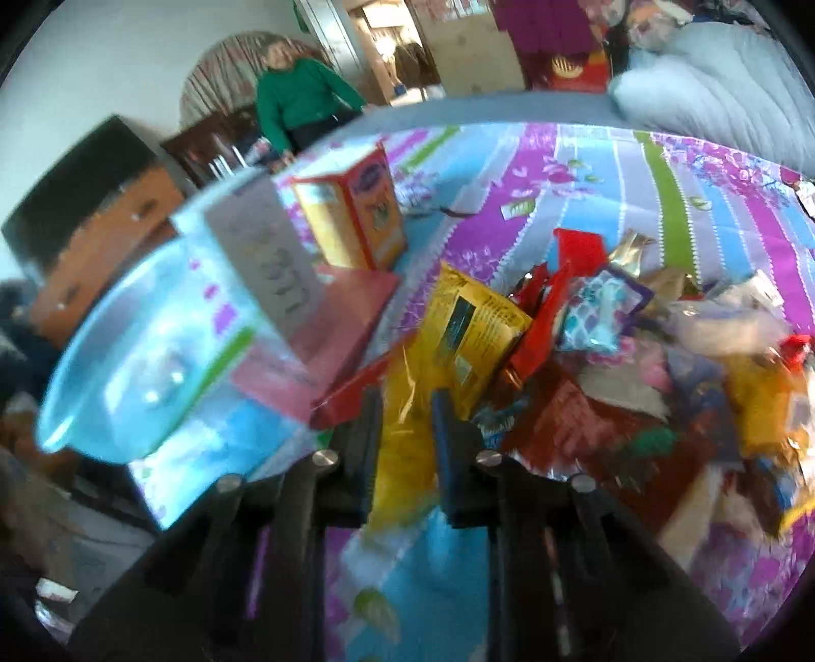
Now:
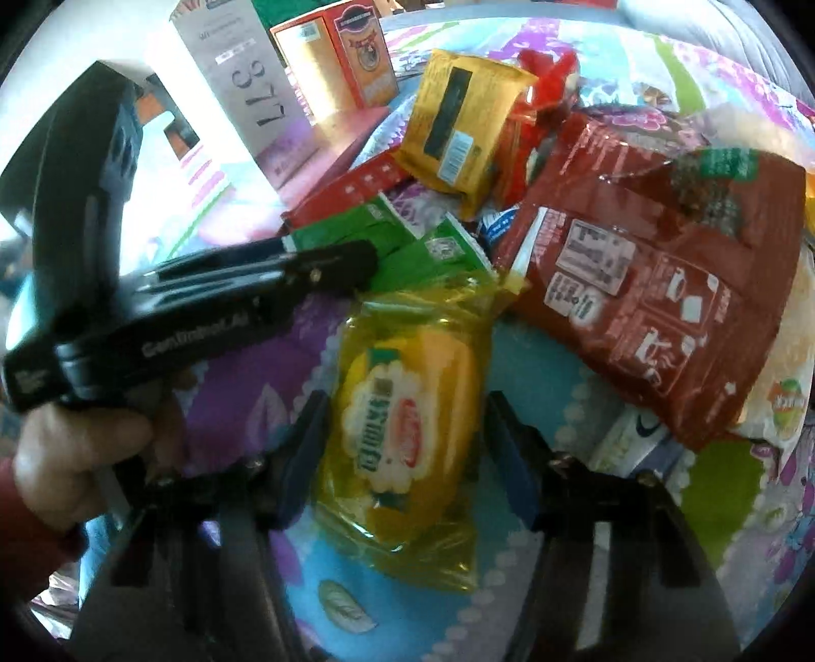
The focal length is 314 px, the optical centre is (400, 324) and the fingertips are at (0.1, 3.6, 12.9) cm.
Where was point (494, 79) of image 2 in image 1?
[493, 320]
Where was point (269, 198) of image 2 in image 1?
[298, 370]
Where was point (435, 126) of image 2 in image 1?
[442, 343]
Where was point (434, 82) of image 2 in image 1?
[442, 303]
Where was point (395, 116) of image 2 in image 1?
[404, 289]
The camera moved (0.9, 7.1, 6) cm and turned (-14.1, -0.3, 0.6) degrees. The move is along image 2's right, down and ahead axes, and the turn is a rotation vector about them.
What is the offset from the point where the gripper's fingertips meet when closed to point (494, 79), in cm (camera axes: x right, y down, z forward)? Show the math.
Match in image 1: (493, 320)
Lens distortion: too large to triangulate
Estimated depth ≈ 11.3 cm
Right of the camera ≈ 4.6 cm
Down from the camera ≈ -11.9 cm
Offset = (right, down, depth) - fingertips = (4.6, -11.9, 11.3) - (0.1, 3.6, 12.9) = (4.5, -15.5, -1.6) cm
Would closing now pinch that exact spot? no
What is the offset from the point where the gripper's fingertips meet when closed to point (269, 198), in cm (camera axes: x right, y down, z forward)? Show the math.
Match in image 1: (298, 370)
Lens distortion: too large to triangulate
Estimated depth ≈ 22.3 cm
Right of the camera ≈ -10.6 cm
Down from the camera ≈ -10.2 cm
Offset = (right, down, depth) - fingertips = (-10.6, -10.2, 22.3) - (0.1, 3.6, 12.9) = (-10.7, -13.8, 9.4) cm
Would closing now pinch that exact spot? no
